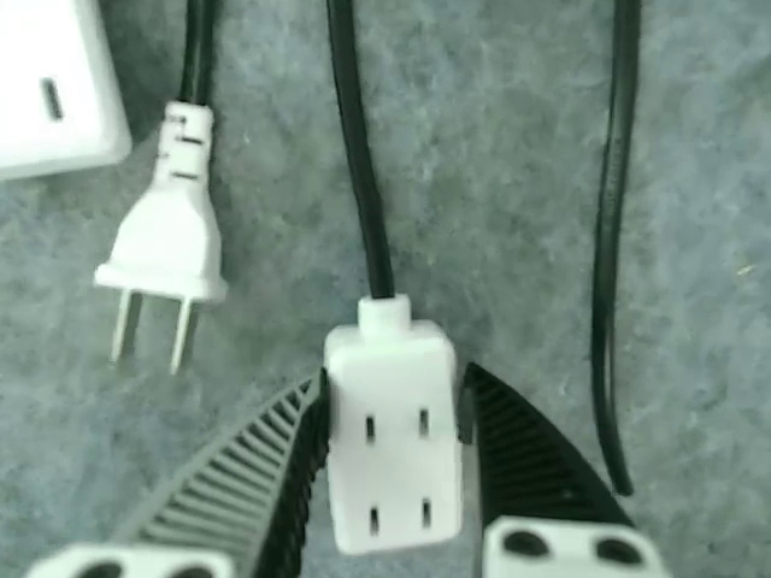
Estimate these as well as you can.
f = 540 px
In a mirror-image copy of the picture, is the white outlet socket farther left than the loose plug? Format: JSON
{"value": "yes"}

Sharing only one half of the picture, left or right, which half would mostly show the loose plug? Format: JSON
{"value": "left"}

